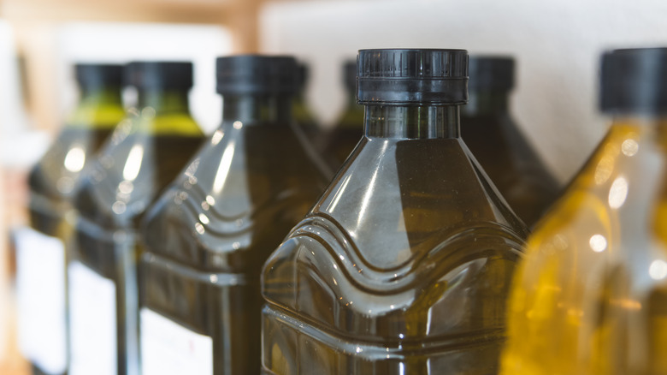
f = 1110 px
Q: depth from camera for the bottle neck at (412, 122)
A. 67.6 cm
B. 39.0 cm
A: B.
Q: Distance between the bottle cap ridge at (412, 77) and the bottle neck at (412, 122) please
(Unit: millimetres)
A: 19 mm.
